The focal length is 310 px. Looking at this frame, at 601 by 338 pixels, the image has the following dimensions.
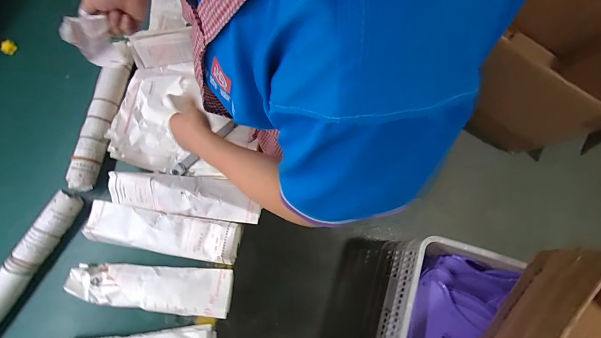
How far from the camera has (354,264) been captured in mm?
1235

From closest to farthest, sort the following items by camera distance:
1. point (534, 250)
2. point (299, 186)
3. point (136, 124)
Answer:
point (299, 186)
point (136, 124)
point (534, 250)

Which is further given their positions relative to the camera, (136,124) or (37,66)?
(37,66)

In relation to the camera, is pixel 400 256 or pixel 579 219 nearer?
pixel 400 256

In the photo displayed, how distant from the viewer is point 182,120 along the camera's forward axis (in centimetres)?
48.3

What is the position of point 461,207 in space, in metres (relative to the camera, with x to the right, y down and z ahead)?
(0.764, 0.184, 1.480)

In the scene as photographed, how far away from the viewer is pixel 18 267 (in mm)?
520

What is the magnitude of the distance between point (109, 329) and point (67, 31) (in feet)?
1.673

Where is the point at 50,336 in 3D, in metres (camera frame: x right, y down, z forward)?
(-0.461, 0.307, 0.548)

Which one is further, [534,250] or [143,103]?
[534,250]

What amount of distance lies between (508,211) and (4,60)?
188.8cm

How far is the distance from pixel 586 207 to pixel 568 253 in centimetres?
85.4

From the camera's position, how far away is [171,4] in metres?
0.662

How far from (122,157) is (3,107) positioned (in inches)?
14.79

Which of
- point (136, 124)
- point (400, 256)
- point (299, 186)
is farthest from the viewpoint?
point (400, 256)

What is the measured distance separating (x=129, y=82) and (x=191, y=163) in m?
0.220

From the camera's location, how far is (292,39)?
0.469ft

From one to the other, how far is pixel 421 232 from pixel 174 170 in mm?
1163

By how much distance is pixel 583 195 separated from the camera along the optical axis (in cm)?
143.8

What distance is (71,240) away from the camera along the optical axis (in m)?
0.564

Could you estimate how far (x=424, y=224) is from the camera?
141.4 centimetres

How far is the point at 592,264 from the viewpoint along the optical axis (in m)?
0.712

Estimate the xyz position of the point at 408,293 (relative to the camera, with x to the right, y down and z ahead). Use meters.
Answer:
(0.327, 0.377, 0.937)
